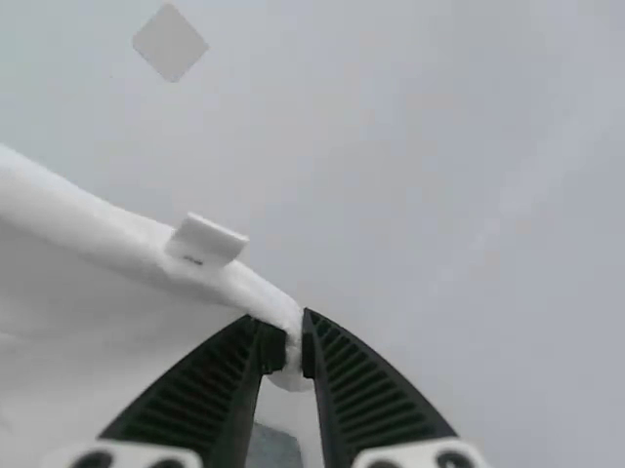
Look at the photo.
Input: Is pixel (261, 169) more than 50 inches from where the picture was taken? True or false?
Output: False
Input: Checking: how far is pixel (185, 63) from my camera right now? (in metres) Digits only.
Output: 0.52
